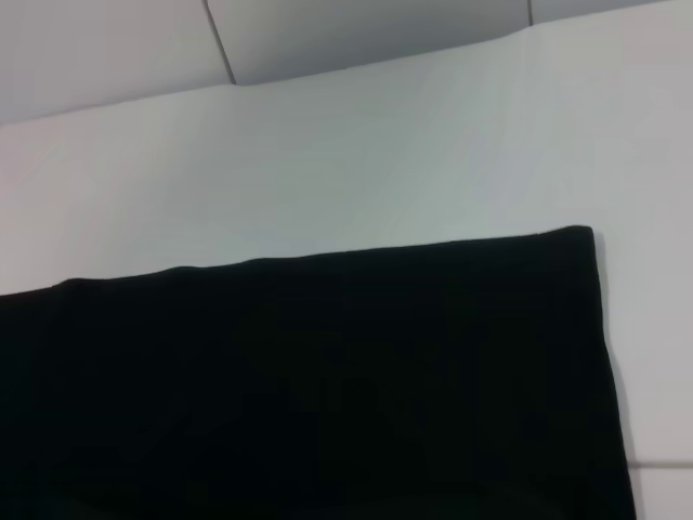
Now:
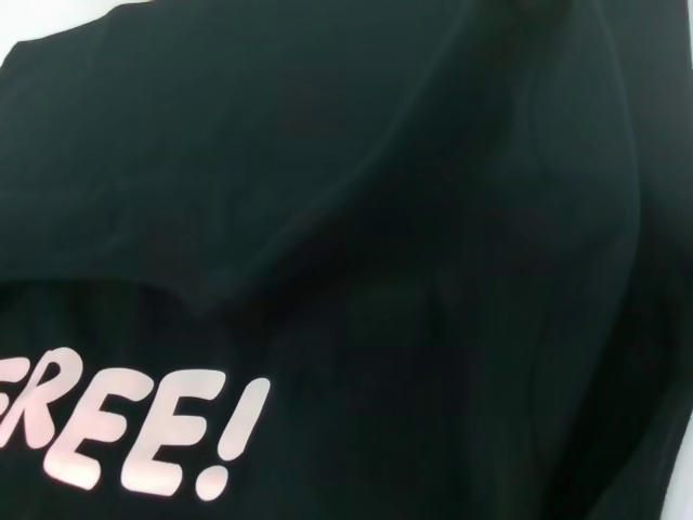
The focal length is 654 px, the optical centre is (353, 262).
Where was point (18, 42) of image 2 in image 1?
out of view
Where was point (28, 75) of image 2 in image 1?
out of view
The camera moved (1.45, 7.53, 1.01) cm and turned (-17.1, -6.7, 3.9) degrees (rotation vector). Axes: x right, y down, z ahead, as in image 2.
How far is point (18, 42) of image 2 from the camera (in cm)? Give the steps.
Same point in image 1: out of view, so can't triangulate
Depth ~ 60.7 cm
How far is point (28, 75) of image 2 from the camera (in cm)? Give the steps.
Same point in image 1: out of view, so can't triangulate
Depth ~ 55.4 cm
